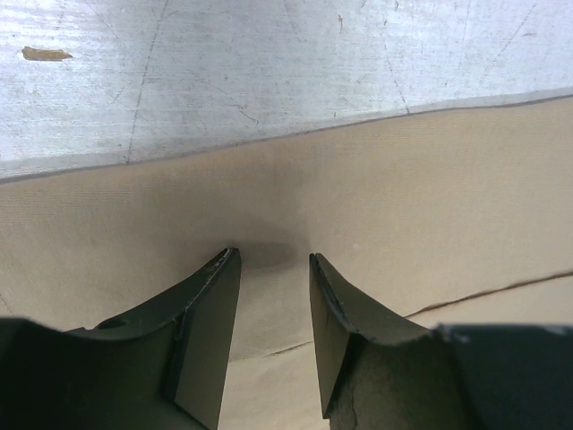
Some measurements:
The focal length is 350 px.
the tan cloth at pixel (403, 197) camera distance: 16.6 cm.
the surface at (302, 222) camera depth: 15.4 cm.
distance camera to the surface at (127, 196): 12.8 cm.
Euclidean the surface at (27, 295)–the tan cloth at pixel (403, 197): 16.2 cm.
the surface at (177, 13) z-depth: 10.9 cm.
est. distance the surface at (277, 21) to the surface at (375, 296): 14.0 cm.
